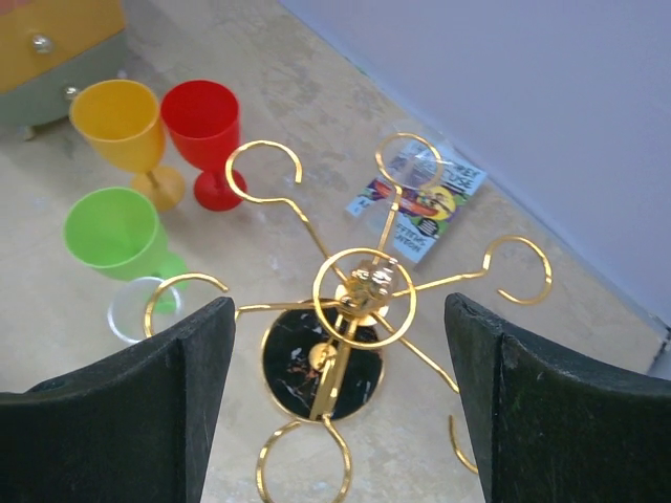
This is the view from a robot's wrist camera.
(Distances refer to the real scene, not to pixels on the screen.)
The spot at (x=244, y=136) and the spot at (x=612, y=343) are 636 mm apart.
The spot at (x=223, y=127) is at a depth of 493 mm.
Comparing how far the spot at (x=188, y=85) and the spot at (x=244, y=136) are from the camera, the farther is the spot at (x=244, y=136).
In terms of distance to the camera, between the spot at (x=612, y=343) and the spot at (x=493, y=408) the larger belongs to the spot at (x=612, y=343).
The camera sees the spot at (x=237, y=178) at a depth of 603 mm.
From the lens, the spot at (x=548, y=144) is about 575 mm away.
